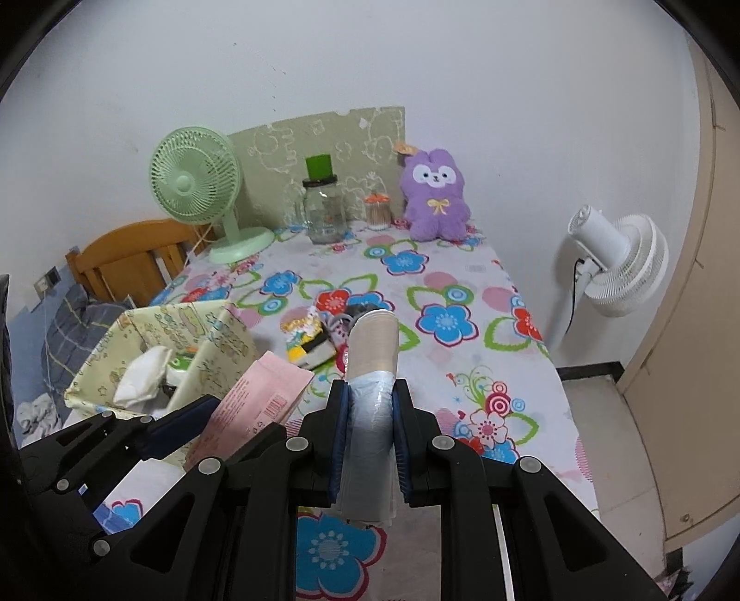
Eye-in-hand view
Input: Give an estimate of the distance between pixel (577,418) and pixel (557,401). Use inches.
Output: 39.9 inches
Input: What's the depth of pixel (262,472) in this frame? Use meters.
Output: 0.065 meters
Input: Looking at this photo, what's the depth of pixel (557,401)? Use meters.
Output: 0.244 meters
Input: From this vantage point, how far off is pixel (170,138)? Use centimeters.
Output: 36.8 centimeters
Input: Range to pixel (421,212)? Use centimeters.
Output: 53.5 centimeters
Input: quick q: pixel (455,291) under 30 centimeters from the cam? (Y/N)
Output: N
